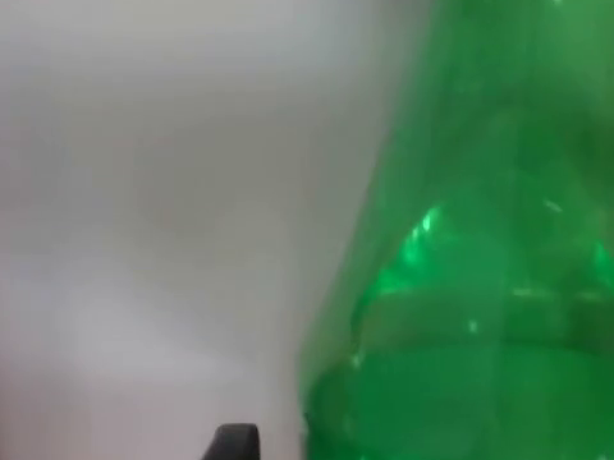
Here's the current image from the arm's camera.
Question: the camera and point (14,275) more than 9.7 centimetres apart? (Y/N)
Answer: Y

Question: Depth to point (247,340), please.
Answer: ~15 centimetres

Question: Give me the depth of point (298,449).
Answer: ~15 centimetres

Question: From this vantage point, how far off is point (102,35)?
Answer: ~14 centimetres

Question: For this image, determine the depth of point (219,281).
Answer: ~14 centimetres

